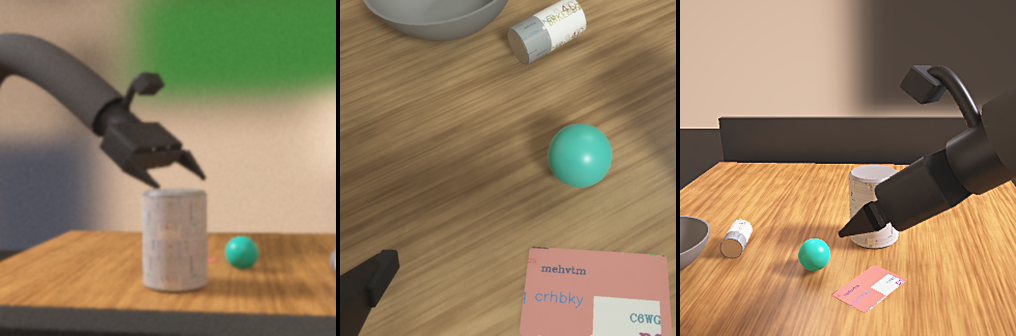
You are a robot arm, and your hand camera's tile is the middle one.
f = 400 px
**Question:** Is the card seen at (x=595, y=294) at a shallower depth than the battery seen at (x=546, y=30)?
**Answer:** yep

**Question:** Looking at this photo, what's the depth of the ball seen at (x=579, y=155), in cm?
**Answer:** 24.3

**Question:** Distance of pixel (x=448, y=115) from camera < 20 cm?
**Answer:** nope

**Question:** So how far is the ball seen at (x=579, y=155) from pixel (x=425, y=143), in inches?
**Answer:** 5.1

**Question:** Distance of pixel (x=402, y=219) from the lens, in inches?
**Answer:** 11.2

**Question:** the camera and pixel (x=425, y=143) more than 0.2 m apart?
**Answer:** yep

